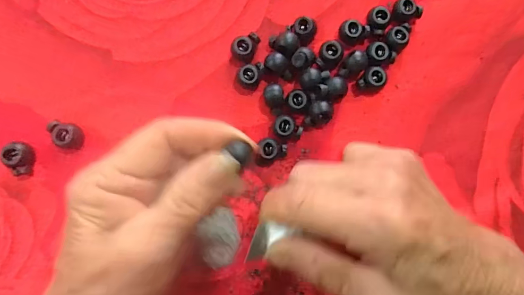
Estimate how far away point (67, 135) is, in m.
0.201
